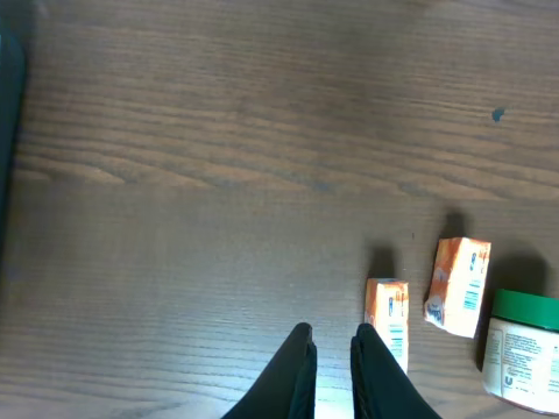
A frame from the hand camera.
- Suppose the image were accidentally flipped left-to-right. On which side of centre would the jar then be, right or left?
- Left
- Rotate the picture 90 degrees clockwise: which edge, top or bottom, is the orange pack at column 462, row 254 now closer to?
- Bottom
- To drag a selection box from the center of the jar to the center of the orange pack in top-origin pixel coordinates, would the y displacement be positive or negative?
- Negative
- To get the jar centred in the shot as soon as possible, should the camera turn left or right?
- Right
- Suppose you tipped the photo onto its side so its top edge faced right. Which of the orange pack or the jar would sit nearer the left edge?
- The jar
